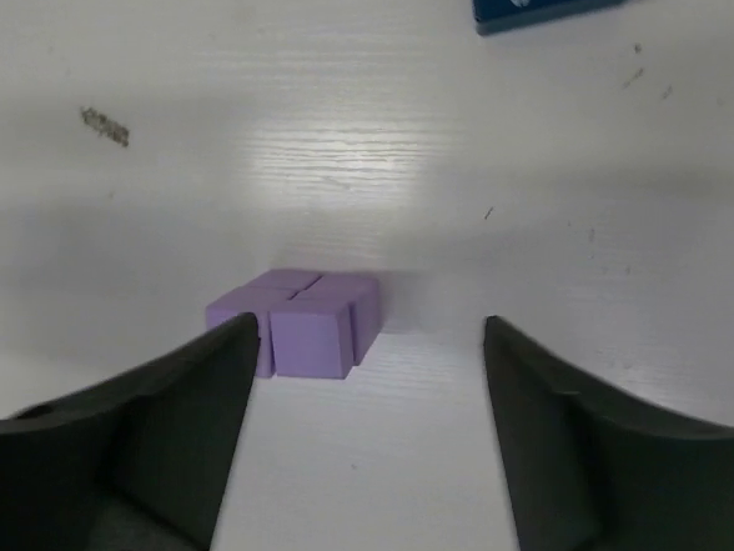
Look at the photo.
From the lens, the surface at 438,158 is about 22.3 cm away.
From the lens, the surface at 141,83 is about 25.0 cm away.
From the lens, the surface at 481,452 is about 25.7 cm away.
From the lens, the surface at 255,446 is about 29.4 cm away.
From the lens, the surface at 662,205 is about 20.4 cm away.
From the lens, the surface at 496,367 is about 13.1 cm away.
